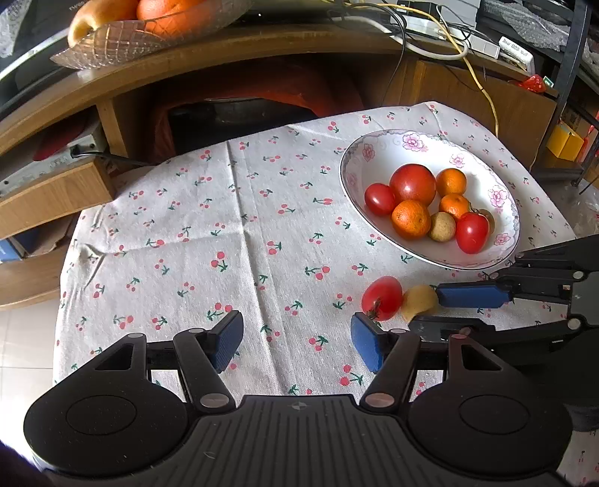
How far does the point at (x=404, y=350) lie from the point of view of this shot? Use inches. 3.4 inches, roughly.
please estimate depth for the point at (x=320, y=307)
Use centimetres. 19.5 centimetres.
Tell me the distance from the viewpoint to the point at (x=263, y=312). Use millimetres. About 192 millimetres.
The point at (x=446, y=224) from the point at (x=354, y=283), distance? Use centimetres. Around 9.1 centimetres, point to point.
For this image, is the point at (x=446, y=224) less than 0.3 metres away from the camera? Yes.
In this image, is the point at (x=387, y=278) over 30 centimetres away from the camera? No.
